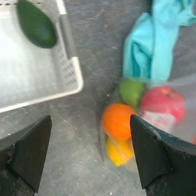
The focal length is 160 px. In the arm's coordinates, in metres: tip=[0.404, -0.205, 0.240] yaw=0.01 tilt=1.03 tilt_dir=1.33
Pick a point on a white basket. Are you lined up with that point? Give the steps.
White basket: pixel (69, 78)
Spot straight below the gripper: (53, 115)
Offset right in the image ≈ 0.026 m
Offset up in the image ≈ 0.075 m
Image right, in the arm's axes = (cos(yaw), sin(yaw)) = (cos(0.01), sin(0.01)) = (1.000, 0.010)
Image up, in the arm's axes = (-sin(yaw), cos(yaw)) = (-0.010, 1.000)
Move = offset right · image right + offset up · image up = 0.026 · (1.000, 0.010) + 0.075 · (-0.010, 1.000) = (0.025, 0.075) m
Target = tip + move = (0.404, -0.205) + (0.025, 0.075) = (0.429, -0.130) m
Distance to move = √(0.025² + 0.075²) = 0.079 m
Lined up (within 0.02 m)? 0.079 ≥ 0.02, so no
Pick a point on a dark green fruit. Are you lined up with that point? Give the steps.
Dark green fruit: pixel (36, 24)
Spot straight below the gripper: (53, 115)
Offset right in the image ≈ -0.043 m
Offset up in the image ≈ 0.169 m
Image right, in the arm's axes = (cos(yaw), sin(yaw)) = (cos(0.01), sin(0.01)) = (1.000, 0.010)
Image up, in the arm's axes = (-sin(yaw), cos(yaw)) = (-0.010, 1.000)
Move = offset right · image right + offset up · image up = -0.043 · (1.000, 0.010) + 0.169 · (-0.010, 1.000) = (-0.045, 0.169) m
Target = tip + move = (0.404, -0.205) + (-0.045, 0.169) = (0.359, -0.036) m
Distance to move = √((-0.045)² + 0.169²) = 0.175 m
Lined up (within 0.02 m)? 0.175 ≥ 0.02, so no
